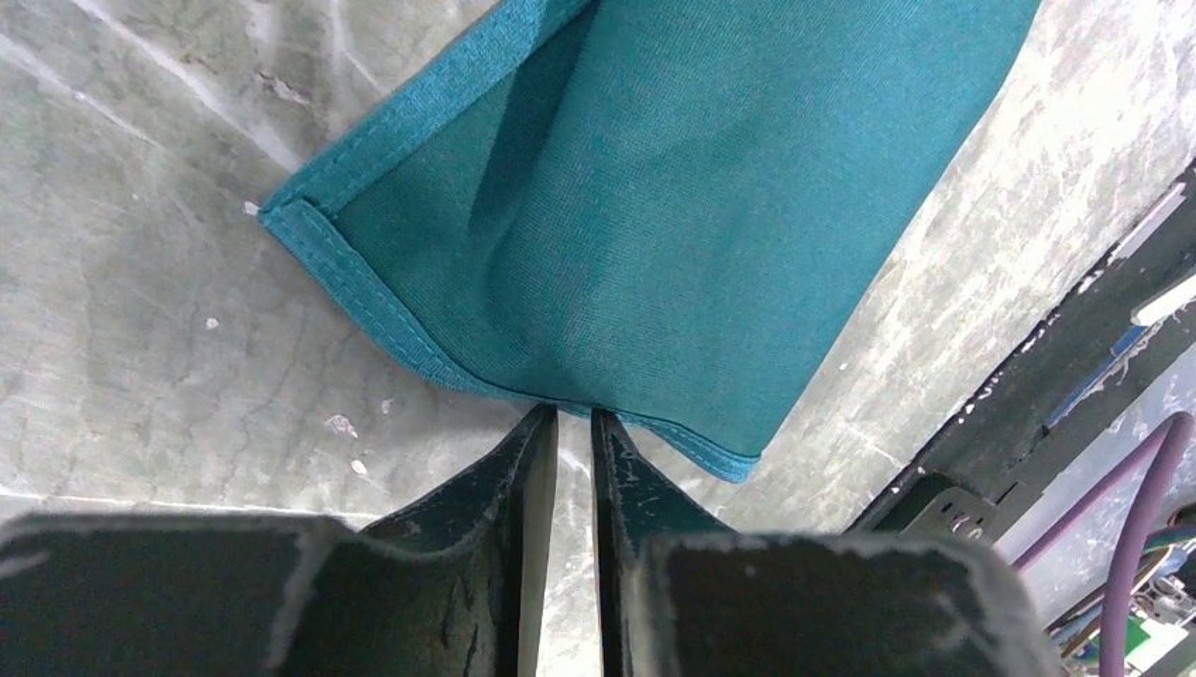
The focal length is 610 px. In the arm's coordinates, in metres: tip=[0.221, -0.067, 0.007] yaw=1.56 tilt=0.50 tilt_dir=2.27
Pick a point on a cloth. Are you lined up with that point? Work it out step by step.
Cloth: pixel (600, 222)
Spot straight below the gripper: (566, 404)
Gap right in the image ≈ -0.001 m
Gap up in the image ≈ 0.057 m
Image right, in the arm's axes = (cos(yaw), sin(yaw)) = (cos(1.56), sin(1.56)) = (0.011, 1.000)
Image up, in the arm's axes = (-sin(yaw), cos(yaw)) = (-1.000, 0.011)
Move = gap right × image right + gap up × image up = -0.001 × (0.011, 1.000) + 0.057 × (-1.000, 0.011) = (-0.057, 0.000) m
Target = tip + move = (0.221, -0.067) + (-0.057, 0.000) = (0.164, -0.067) m
Length of the move = √((-0.057)² + 0.000²) = 0.057 m
Lined up (within 0.02 m)? 0.057 ≥ 0.02, so no
